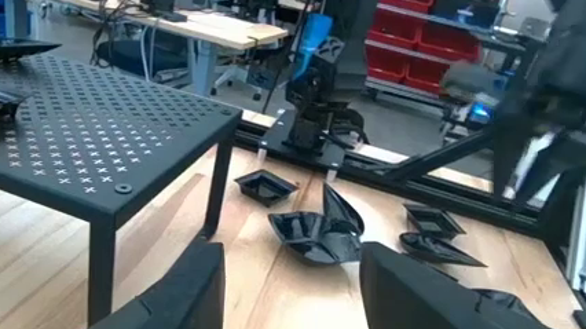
the spot at [257, 259] distance from lens: 442 mm
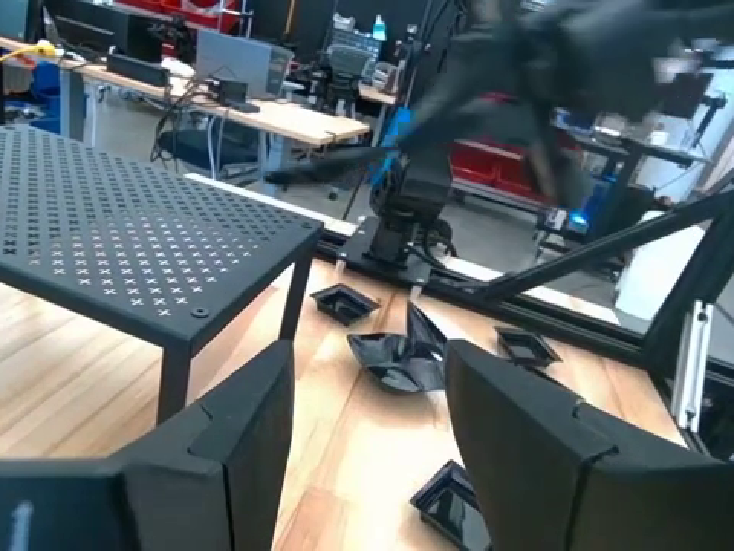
the spot at [178, 72] distance from lens: 2276 mm
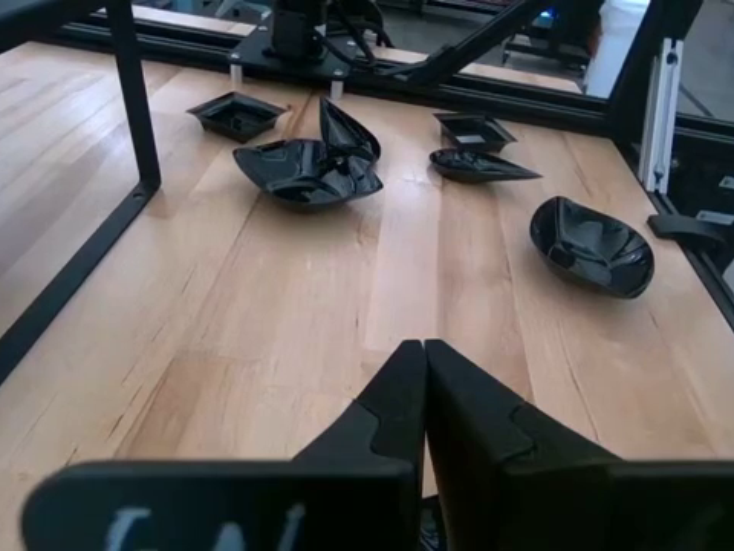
the spot at [208, 40] distance from lens: 573 mm
